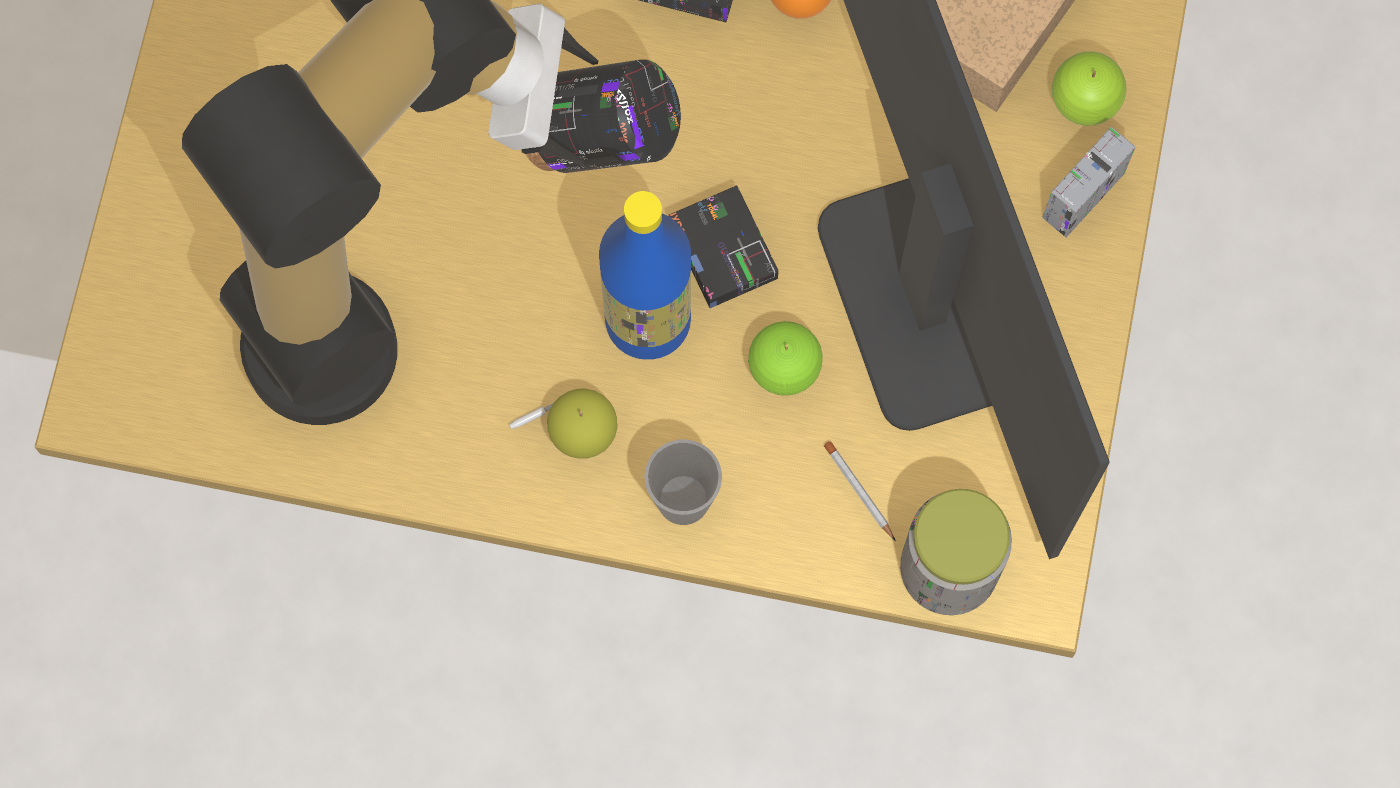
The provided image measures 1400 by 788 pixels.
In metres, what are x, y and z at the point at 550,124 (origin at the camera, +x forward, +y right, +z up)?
(2.589, -0.127, 0.228)

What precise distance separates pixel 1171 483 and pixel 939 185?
41.28 inches

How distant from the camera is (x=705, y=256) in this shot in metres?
2.69

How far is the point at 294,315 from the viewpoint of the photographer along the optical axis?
246.2 cm

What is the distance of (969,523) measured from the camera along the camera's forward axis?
251.5 centimetres

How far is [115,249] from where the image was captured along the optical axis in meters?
2.71

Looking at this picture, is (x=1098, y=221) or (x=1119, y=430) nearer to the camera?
(x=1098, y=221)

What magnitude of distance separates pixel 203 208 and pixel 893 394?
25.05 inches

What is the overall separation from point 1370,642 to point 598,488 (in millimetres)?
1091

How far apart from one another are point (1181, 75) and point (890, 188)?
90.8 centimetres

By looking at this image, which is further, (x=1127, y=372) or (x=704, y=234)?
(x=1127, y=372)

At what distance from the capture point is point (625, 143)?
2.56 meters

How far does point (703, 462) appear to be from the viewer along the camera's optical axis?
2.61 meters

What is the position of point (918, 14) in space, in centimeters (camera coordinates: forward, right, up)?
(238.9, 17.1, 29.7)

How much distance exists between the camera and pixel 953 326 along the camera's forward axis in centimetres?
268.8

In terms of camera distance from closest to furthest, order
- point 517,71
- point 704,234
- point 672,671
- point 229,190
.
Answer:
point 229,190 < point 517,71 < point 704,234 < point 672,671

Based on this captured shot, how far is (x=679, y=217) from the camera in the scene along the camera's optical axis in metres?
2.70
